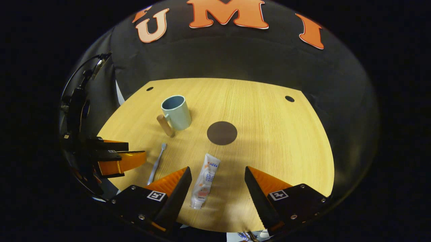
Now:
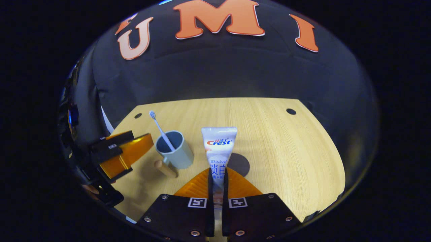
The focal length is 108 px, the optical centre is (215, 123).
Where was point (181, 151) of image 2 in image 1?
[181, 111]
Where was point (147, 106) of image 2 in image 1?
[158, 81]
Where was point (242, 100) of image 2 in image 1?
[244, 83]
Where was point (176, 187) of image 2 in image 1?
[170, 144]
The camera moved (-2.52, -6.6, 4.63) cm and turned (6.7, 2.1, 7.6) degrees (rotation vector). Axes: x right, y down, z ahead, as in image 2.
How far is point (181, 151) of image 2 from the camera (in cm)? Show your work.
Same point in image 1: (181, 111)
Lens distortion: too large to triangulate
Estimated depth ≈ 21.6 cm
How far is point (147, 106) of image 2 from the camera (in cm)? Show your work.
Same point in image 1: (158, 81)
Lens distortion: too large to triangulate
Estimated depth ≈ 60.4 cm
